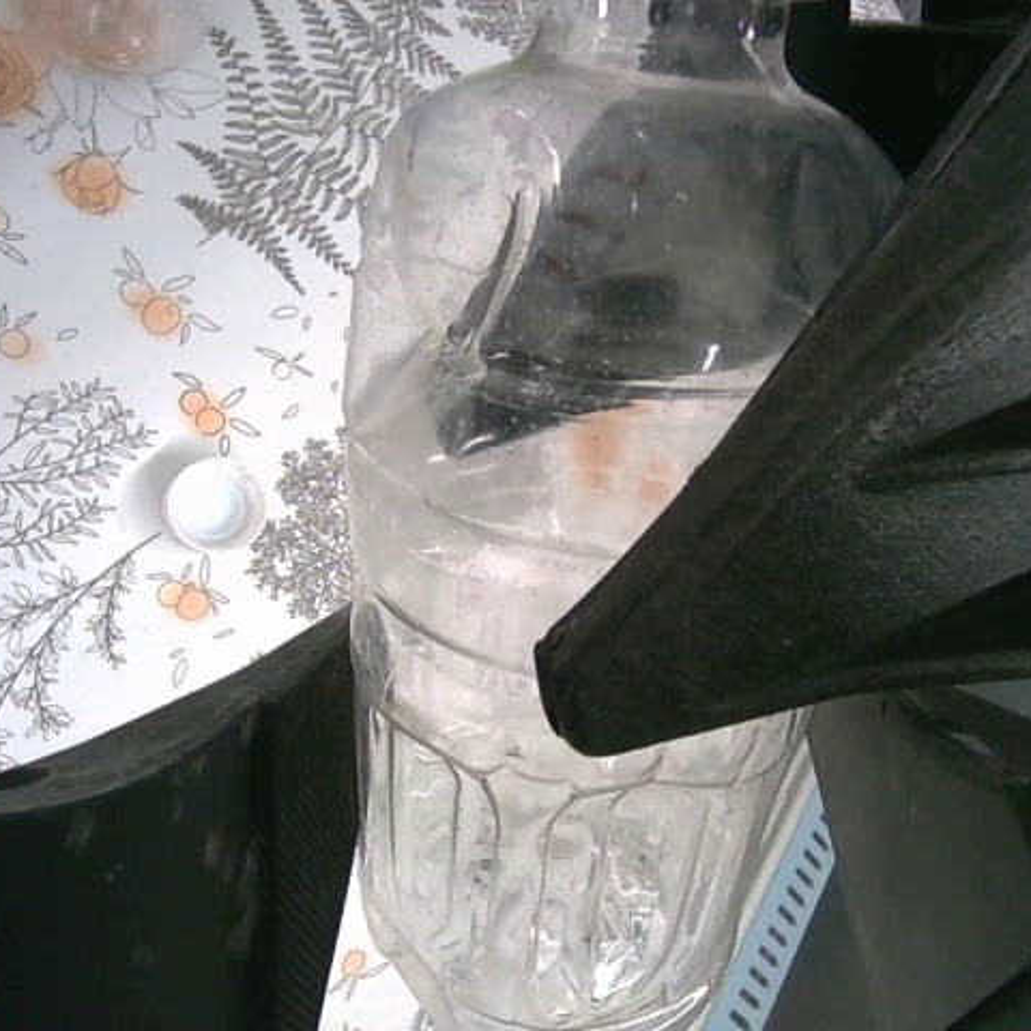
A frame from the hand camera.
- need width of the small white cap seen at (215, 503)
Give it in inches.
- Just about 1.2 in.
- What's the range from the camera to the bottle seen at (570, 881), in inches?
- 4.7 in.
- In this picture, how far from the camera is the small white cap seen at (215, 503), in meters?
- Roughly 0.281 m.
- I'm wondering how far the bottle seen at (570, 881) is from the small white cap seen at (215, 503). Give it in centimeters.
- About 20.9 cm, straight-line.
